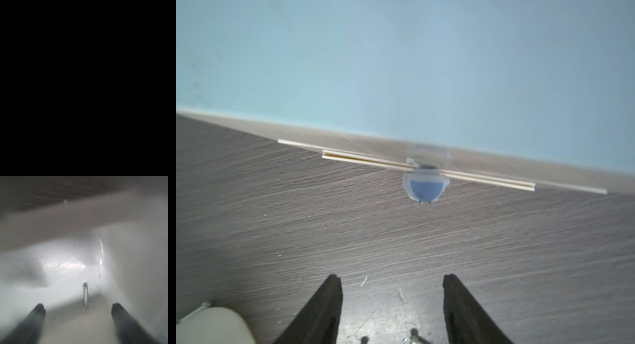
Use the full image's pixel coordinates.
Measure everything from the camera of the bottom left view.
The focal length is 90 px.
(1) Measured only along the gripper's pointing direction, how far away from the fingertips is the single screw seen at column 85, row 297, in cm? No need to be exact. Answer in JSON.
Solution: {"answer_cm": 3}
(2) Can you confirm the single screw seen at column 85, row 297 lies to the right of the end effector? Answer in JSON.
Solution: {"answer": true}
